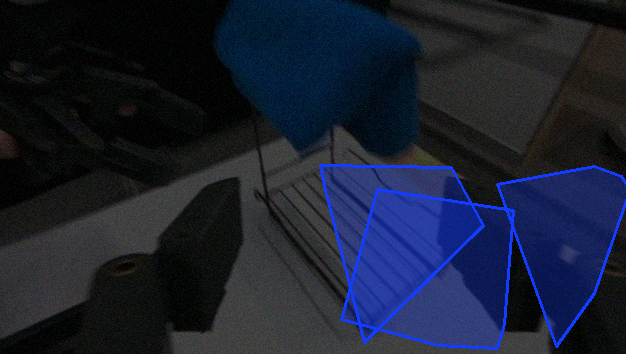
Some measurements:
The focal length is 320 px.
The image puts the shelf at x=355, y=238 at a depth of 396 mm.
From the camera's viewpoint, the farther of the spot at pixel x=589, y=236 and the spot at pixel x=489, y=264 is the spot at pixel x=589, y=236.
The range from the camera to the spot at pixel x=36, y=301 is 339 mm.
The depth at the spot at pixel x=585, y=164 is 1388 mm.
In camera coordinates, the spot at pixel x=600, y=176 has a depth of 1336 mm.
